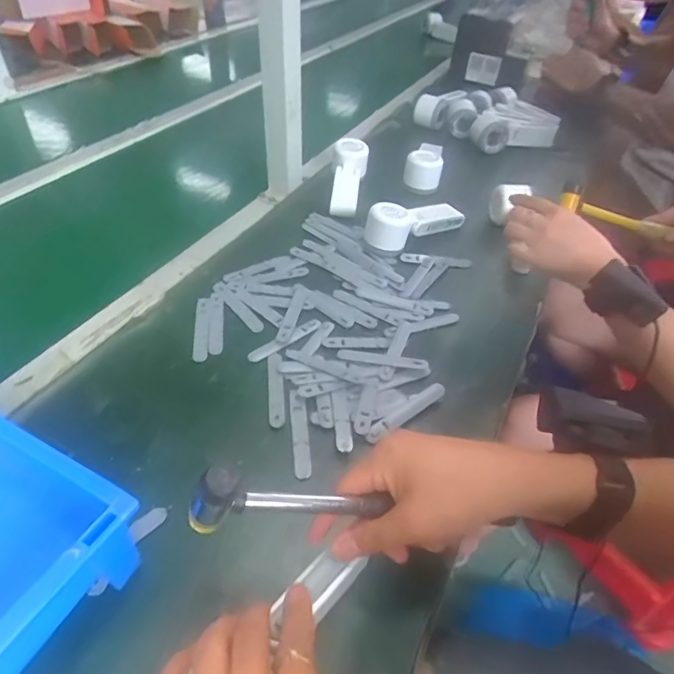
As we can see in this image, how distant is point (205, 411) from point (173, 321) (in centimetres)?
13.0

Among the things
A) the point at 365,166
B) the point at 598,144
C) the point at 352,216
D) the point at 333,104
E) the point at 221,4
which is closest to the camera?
the point at 352,216

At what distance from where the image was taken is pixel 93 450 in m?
0.42

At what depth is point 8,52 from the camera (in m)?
1.19

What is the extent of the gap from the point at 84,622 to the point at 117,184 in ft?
3.02

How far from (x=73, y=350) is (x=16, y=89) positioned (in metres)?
0.90

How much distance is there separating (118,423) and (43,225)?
76.2cm

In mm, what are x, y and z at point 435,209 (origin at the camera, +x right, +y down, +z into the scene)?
(147, -189, 717)

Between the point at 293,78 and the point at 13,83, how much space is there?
777 millimetres

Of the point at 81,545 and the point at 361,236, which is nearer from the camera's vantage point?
the point at 81,545

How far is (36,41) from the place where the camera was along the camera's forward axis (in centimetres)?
136.6

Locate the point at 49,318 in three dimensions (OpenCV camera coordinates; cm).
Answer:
(-63.3, -4.2, 106.6)

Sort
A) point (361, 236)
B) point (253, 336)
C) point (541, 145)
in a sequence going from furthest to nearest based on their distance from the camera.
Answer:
point (541, 145) → point (361, 236) → point (253, 336)

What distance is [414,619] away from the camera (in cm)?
35.9

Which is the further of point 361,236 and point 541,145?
point 541,145

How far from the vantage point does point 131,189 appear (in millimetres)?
1051

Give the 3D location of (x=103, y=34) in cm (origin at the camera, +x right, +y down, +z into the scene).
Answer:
(-64.5, -83.4, 133.6)

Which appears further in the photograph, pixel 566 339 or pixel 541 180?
pixel 541 180

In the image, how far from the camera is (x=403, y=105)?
1.07 metres

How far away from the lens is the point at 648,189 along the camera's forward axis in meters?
1.22

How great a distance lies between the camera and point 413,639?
356mm

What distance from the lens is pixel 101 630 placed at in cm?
34.2

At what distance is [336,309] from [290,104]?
0.33 metres
